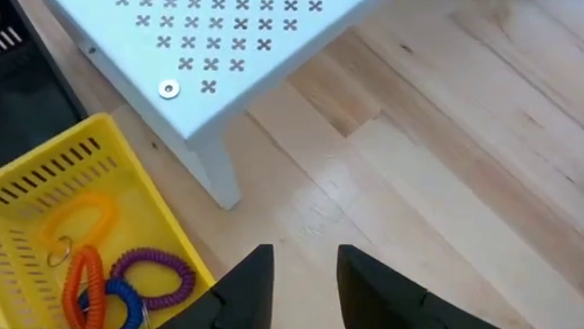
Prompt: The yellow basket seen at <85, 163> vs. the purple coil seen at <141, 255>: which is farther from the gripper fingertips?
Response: The yellow basket

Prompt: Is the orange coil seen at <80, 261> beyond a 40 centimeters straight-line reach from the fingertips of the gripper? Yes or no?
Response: No

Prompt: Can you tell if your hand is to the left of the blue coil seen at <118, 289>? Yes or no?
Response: No

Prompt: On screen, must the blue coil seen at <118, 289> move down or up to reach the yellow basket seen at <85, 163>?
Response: Up

